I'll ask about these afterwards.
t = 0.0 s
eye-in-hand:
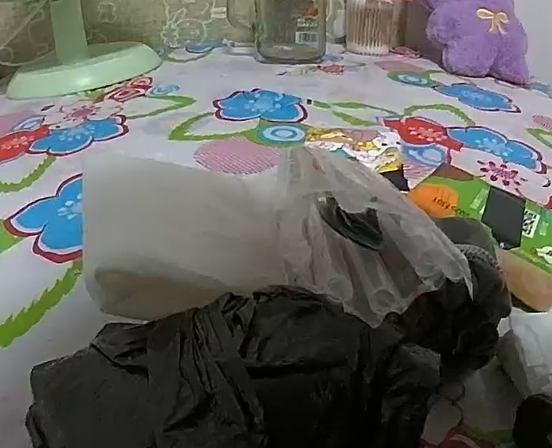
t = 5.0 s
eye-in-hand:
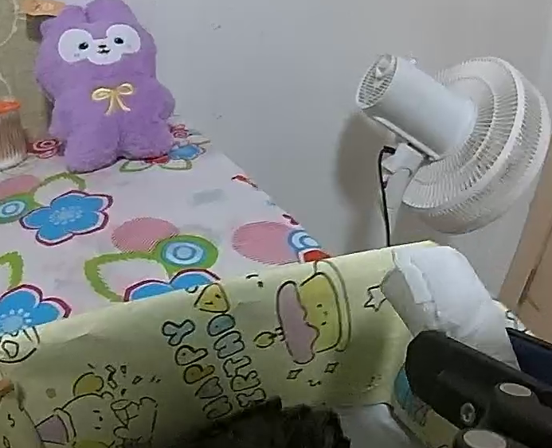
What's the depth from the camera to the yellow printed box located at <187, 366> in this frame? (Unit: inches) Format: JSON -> {"estimate_in": 7}
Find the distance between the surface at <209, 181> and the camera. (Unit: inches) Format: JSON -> {"estimate_in": 18}
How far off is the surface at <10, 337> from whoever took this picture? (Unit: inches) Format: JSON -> {"estimate_in": 5}
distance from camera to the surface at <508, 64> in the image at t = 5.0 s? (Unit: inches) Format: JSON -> {"estimate_in": 25}
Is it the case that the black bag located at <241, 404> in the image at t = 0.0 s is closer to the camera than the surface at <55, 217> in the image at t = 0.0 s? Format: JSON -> {"estimate": true}
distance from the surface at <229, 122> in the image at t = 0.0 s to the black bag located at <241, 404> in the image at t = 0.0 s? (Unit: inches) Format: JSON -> {"estimate_in": 11}
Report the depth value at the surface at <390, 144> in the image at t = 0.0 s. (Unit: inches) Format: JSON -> {"estimate_in": 10}
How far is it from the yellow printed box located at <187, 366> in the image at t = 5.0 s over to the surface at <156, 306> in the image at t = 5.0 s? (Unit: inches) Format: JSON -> {"estimate_in": 1}
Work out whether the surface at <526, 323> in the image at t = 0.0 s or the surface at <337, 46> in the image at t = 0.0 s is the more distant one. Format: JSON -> {"estimate": "surface at <337, 46> in the image at t = 0.0 s"}
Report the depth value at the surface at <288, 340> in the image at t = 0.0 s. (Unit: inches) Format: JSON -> {"estimate_in": 4}
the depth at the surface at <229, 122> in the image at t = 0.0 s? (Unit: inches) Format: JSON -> {"estimate_in": 13}
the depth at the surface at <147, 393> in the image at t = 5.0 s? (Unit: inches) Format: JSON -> {"estimate_in": 7}
